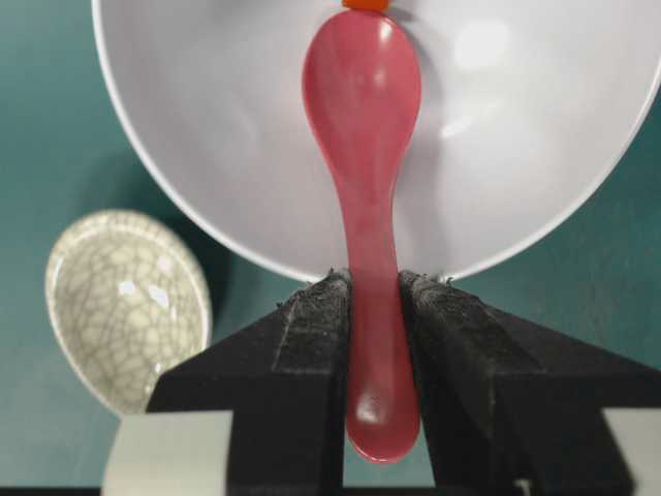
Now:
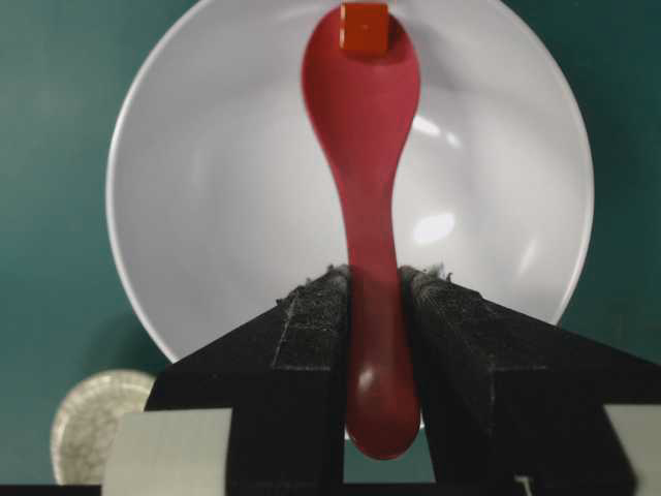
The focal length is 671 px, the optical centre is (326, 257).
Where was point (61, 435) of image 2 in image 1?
[55, 278]
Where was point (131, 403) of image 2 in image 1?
[130, 248]
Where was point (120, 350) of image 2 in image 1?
[118, 190]
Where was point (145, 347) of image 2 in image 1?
[145, 187]
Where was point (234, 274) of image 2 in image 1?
[247, 103]
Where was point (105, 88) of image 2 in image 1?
out of view
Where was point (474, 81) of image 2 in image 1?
out of view
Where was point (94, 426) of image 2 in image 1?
[91, 271]
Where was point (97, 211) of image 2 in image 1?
[86, 25]
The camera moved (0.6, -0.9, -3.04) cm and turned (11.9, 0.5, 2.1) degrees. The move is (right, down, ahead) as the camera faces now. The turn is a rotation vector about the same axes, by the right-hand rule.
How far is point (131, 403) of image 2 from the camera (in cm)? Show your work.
In image 1: (130, 248)
Lens distortion: small
Without the rotation = (130, 248) rotated by (-11.9, -0.5, -2.1) degrees = (122, 397)
Disparity in x = 122 - 131 = -9 px, too small to triangulate
Estimated depth ≈ 27.5 cm
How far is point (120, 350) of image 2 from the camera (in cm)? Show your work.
In image 1: (118, 190)
Lens distortion: small
Without the rotation = (118, 190) rotated by (-11.9, -0.5, -2.1) degrees = (111, 338)
Disparity in y = 338 - 350 = -12 px
Pixels from centre = 338 - 257 = 81 px
Depth = (focal length · move down - pixels from centre · move ahead) / disparity = (671 · (-0.9) - 81 · (-3.04)) / (-12) = (-603.9 - (-246.24)) / (-12) = -357.66 / (-12) = 29.8 cm
